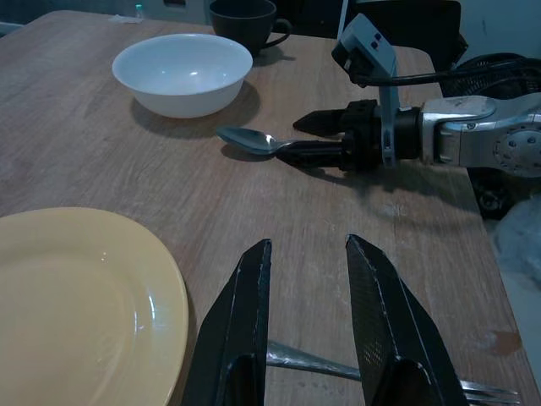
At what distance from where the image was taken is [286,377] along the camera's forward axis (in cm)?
20.3

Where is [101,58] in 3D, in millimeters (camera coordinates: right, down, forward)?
(-251, -206, 496)

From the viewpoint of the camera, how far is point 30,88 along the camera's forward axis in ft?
1.398

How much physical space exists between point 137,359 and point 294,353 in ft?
0.305

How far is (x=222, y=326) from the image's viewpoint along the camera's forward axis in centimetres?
7.0

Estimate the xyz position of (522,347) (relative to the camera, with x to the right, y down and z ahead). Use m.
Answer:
(0.165, 0.097, 0.228)

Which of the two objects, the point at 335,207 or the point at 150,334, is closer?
the point at 150,334

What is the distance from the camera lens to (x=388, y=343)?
0.226 feet

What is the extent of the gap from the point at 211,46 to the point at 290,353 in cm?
37.6

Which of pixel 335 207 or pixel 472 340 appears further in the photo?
pixel 335 207

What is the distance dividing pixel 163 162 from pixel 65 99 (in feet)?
0.598

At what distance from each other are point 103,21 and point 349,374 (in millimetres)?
677

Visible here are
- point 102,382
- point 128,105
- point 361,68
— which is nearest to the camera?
point 102,382

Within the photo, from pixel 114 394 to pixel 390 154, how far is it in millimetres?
271

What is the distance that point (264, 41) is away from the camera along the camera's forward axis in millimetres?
511

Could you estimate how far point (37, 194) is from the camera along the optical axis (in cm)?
29.9

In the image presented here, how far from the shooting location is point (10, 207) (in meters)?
0.285

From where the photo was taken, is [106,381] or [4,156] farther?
[4,156]

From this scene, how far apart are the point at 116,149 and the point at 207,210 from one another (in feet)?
0.431

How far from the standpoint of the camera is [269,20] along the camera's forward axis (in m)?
0.477

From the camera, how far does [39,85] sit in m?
0.432

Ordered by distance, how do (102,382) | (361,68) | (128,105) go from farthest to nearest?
1. (128,105)
2. (361,68)
3. (102,382)

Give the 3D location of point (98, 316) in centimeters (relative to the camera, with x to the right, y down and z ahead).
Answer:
(-11.3, 7.4, 21.9)
